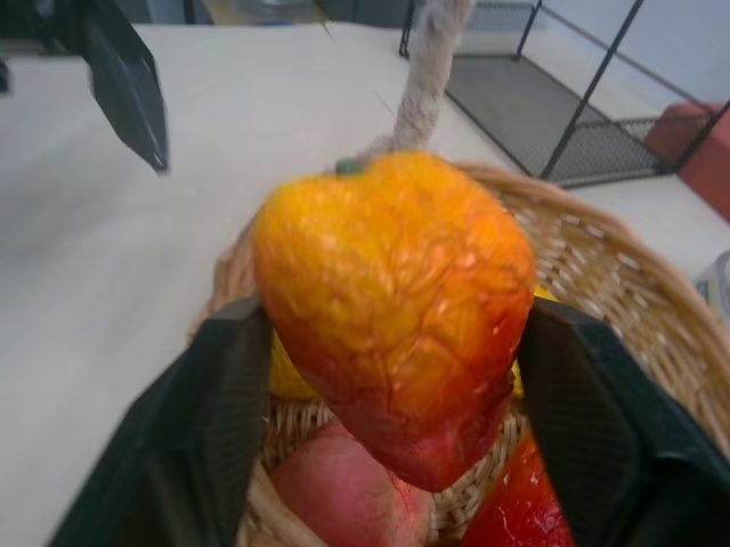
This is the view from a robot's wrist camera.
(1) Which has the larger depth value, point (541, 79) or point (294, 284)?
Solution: point (541, 79)
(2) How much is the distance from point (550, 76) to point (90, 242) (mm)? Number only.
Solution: 579
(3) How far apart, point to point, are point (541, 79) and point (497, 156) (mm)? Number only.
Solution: 231
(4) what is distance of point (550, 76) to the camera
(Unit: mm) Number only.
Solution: 595
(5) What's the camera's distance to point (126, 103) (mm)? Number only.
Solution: 139
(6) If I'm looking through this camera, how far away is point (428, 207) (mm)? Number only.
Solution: 83
